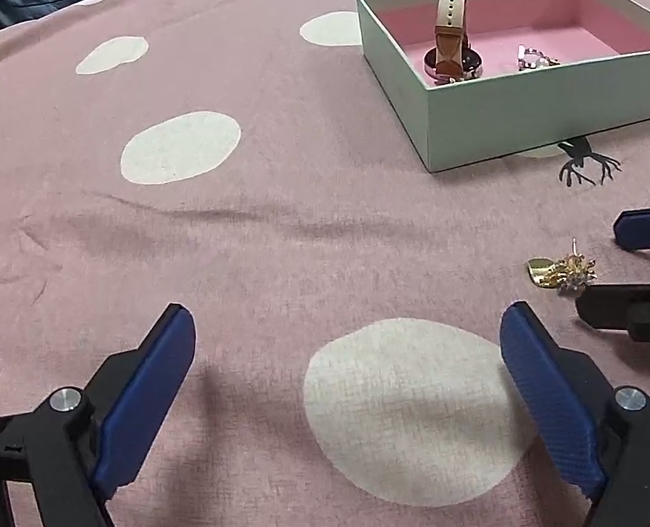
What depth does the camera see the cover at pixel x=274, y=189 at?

204 millimetres

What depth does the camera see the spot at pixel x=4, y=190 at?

216 millimetres

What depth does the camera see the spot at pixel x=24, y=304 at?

164 millimetres

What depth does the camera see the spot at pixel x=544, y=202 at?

189 millimetres

